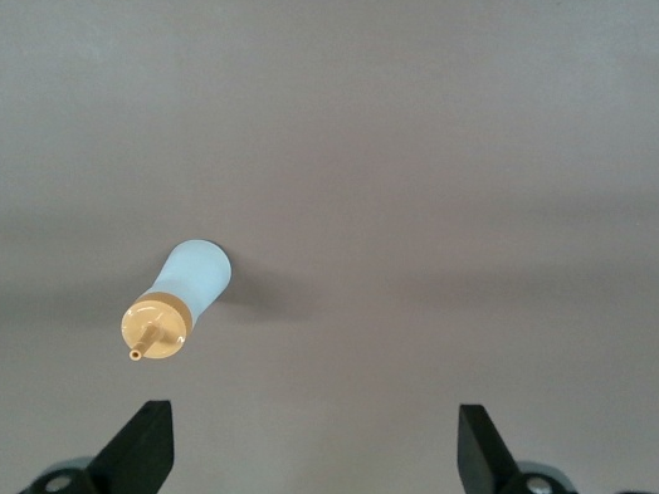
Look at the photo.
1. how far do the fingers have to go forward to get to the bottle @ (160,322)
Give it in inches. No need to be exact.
9 inches.
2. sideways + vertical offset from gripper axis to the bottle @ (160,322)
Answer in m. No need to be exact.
0.14 metres left, 0.04 metres down.
